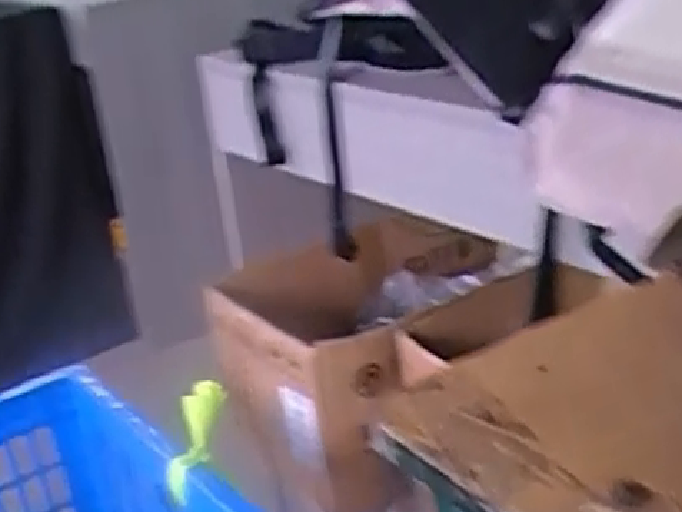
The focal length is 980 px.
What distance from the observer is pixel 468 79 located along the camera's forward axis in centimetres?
102.9

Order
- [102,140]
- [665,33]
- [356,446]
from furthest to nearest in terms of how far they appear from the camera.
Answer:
1. [102,140]
2. [356,446]
3. [665,33]

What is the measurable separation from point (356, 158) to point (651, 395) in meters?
0.69

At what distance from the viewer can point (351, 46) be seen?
1.12 meters

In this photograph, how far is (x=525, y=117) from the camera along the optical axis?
2.413ft

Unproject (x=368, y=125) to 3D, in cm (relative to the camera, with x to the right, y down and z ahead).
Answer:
(2.8, -13.7, 104.5)

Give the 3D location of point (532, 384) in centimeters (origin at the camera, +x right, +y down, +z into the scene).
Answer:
(8.1, 5.4, 41.0)

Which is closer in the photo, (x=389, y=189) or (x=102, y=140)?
(x=389, y=189)

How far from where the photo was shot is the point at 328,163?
1160mm

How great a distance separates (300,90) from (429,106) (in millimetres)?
223

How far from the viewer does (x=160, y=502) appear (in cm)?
120.4

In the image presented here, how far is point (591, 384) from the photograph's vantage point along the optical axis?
41.1 centimetres

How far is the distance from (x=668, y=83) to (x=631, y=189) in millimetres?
117

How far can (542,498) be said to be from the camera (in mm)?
331

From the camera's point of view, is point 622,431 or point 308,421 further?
point 308,421

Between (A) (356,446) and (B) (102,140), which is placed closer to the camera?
(A) (356,446)

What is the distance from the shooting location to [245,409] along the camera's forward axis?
1.31 meters

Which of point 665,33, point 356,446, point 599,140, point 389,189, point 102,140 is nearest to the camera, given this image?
point 599,140

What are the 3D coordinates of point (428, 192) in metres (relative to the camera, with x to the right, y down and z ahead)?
(0.089, -0.064, 1.011)

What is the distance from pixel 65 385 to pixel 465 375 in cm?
95.5

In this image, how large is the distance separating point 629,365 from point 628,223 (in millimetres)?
366

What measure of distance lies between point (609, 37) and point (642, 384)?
43.8 centimetres

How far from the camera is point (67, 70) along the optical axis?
2253mm
